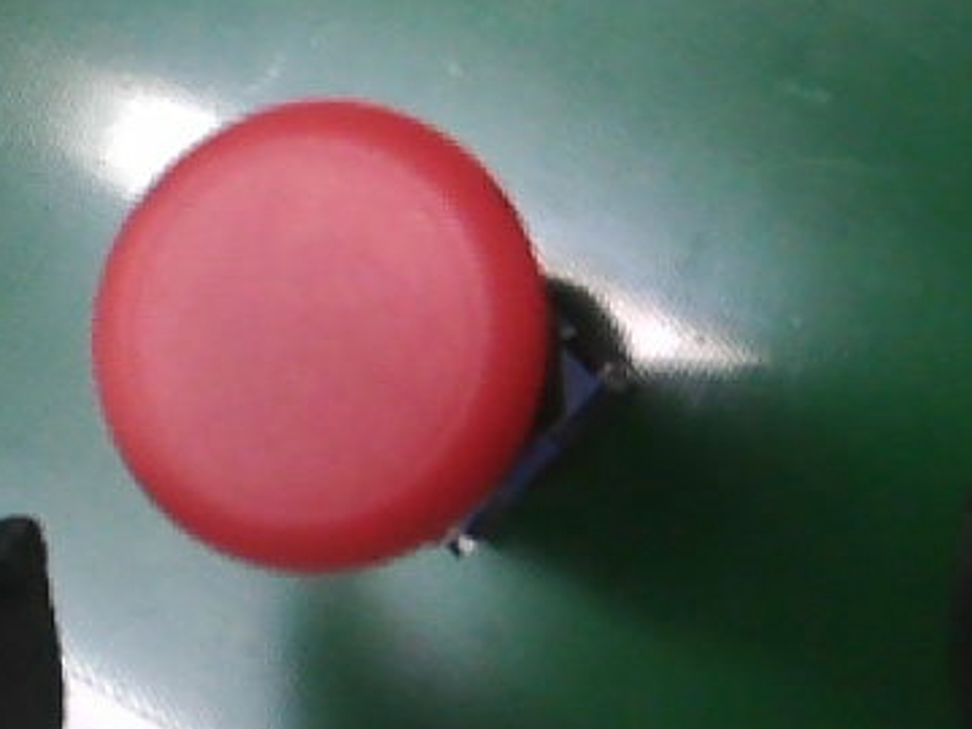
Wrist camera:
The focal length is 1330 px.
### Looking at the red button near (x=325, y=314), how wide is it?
3 cm

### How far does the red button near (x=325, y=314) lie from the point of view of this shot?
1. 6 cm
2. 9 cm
2

